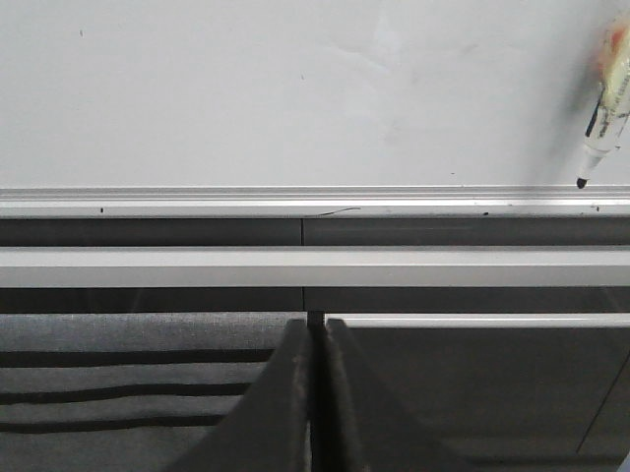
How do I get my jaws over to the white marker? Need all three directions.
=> 140 millimeters right; 37 millimeters up; 131 millimeters forward
